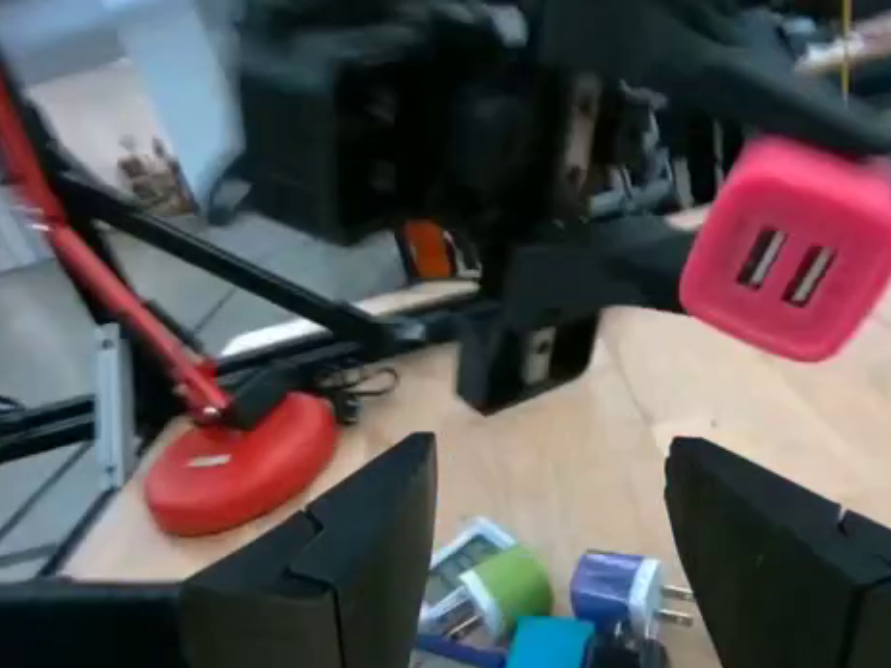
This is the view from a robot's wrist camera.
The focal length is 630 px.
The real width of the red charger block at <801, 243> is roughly 3.2 cm.
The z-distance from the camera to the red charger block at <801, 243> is 10.9 cm.
